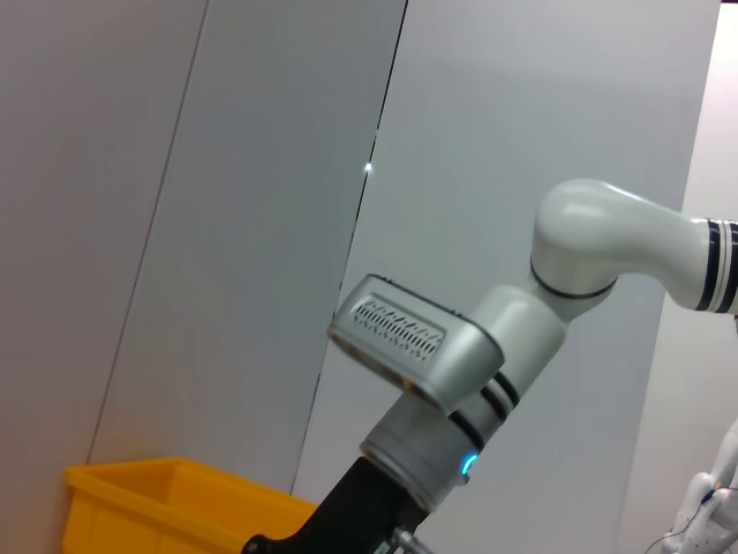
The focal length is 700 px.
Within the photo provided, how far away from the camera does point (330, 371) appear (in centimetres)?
94.5

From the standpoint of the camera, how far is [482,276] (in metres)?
0.896

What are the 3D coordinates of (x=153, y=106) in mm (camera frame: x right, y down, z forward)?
(-166, -139, 564)

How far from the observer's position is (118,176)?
0.542 m

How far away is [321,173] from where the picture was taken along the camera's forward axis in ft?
2.784

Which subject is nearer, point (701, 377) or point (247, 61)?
point (247, 61)

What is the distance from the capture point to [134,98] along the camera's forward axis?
54.4 centimetres

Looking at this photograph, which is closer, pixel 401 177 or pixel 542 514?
pixel 542 514

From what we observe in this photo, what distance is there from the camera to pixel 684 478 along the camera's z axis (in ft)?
7.570

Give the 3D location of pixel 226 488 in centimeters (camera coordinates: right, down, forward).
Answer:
(-12.0, 18.6, 62.9)

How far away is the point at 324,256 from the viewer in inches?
35.36

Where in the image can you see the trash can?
(174,508)

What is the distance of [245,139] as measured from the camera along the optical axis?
2.257 feet

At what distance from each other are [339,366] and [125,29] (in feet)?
1.755

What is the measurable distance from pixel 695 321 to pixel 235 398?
2.012m

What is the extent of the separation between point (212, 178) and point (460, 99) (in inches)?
16.95

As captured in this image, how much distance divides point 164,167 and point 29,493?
270 mm

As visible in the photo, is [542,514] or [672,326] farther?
[672,326]
